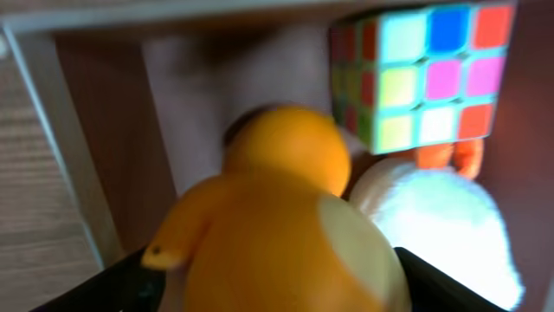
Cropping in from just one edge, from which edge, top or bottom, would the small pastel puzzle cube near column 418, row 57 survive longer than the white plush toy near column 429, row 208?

bottom

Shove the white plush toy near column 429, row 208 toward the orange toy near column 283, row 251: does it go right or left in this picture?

left

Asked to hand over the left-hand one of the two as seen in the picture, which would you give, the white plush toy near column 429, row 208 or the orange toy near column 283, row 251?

the orange toy

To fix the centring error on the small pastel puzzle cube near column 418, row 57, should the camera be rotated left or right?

right

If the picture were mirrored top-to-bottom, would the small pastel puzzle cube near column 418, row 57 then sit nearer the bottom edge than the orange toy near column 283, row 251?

yes

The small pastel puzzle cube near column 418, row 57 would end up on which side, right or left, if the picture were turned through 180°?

left

